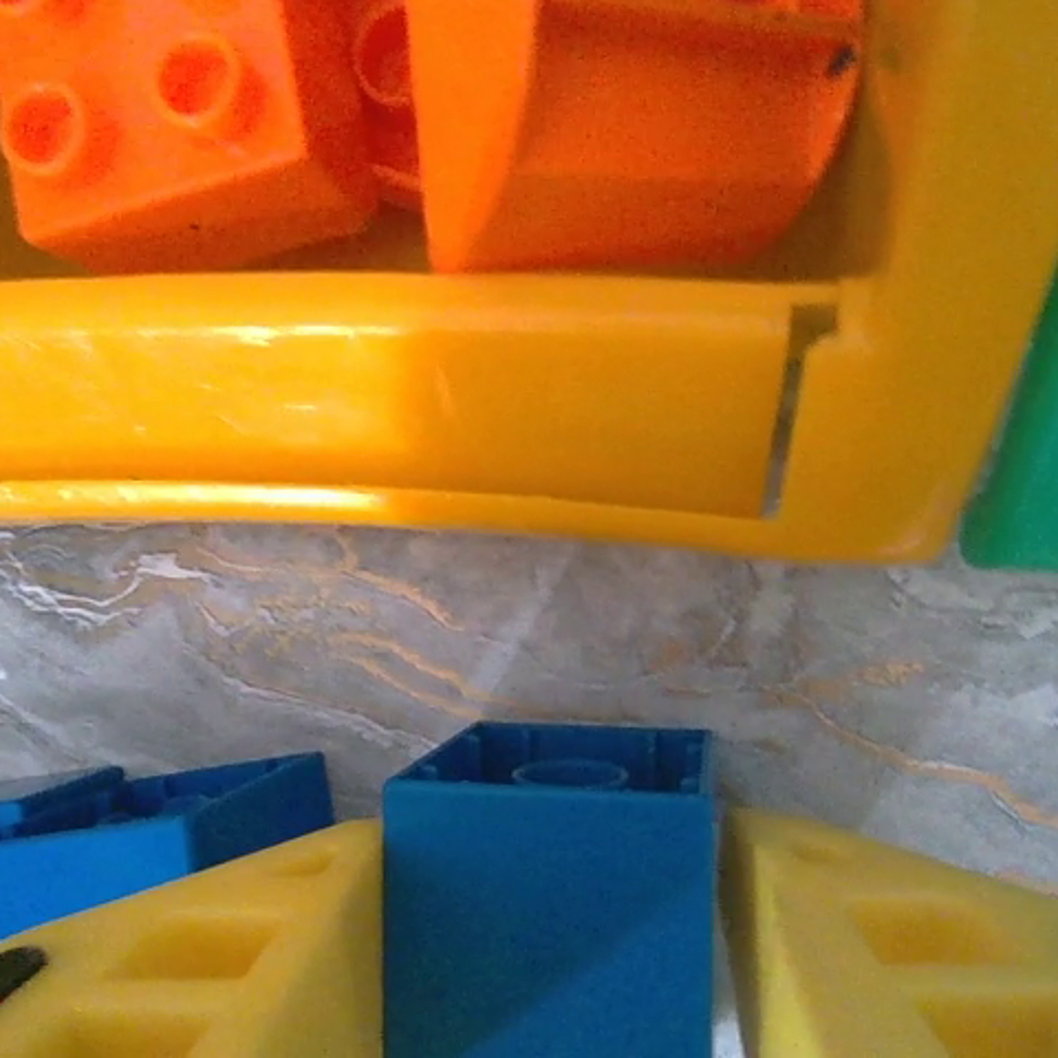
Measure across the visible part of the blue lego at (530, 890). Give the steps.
True size: about 3.2 cm
Opposite edges: (386, 890), (713, 890)
Apparent size = 713 - 386 = 327 px
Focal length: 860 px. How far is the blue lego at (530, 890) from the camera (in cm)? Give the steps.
Depth = focal length * true size / apparent size = 860 * 3.2 / 327 = 8.4 cm
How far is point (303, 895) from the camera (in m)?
0.072
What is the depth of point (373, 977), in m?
0.079
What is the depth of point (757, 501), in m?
0.074
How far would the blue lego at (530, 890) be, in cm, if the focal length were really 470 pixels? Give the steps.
Depth = focal length * true size / apparent size = 470 * 3.2 / 327 = 4.6 cm
